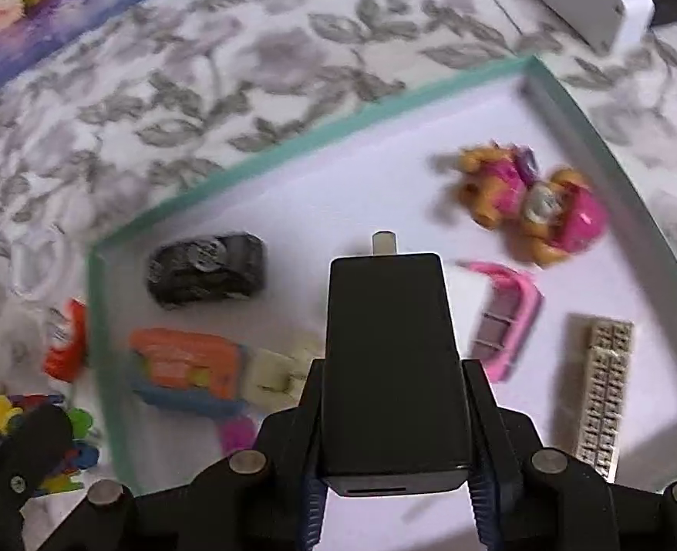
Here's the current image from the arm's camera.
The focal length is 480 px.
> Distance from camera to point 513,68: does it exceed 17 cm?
Yes.
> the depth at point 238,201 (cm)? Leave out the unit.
27.4
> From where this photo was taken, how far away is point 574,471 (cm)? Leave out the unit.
7.1
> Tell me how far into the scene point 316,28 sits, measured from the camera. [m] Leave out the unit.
0.314
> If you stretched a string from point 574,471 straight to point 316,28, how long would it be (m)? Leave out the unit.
0.330
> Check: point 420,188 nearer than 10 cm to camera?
No.
